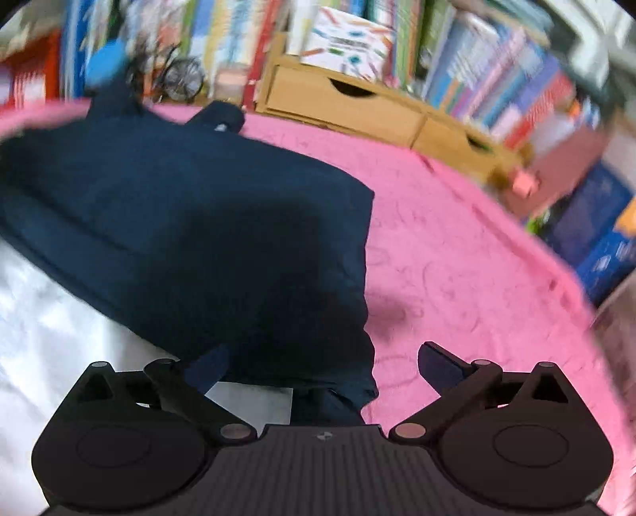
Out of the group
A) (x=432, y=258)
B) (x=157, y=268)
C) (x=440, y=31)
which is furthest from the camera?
(x=440, y=31)

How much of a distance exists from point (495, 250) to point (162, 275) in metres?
0.359

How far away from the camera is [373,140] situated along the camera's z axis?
42.3 centimetres

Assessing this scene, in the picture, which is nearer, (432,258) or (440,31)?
(432,258)

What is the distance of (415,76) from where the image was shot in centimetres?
39.5

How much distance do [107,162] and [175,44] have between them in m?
0.289

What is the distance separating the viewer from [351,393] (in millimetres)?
137

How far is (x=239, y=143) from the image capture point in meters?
0.235

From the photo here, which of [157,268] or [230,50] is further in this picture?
[230,50]

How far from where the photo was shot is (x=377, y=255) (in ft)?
0.826

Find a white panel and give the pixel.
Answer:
[47,325]

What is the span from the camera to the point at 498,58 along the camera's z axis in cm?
32.5

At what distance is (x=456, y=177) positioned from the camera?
0.413m

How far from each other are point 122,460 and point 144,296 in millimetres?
119

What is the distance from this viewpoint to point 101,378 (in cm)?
6.7

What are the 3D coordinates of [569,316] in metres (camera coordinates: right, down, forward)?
(0.327, 0.057, 0.295)

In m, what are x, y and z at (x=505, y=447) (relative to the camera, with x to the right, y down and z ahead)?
(0.036, 0.035, 0.044)

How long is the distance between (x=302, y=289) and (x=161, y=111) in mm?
347
